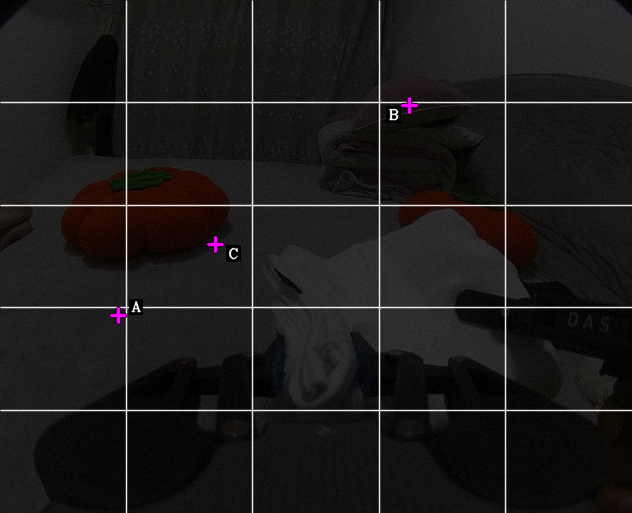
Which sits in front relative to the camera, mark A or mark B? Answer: mark A
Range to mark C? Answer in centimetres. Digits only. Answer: 54.3
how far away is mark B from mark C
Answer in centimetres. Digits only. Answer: 73.9
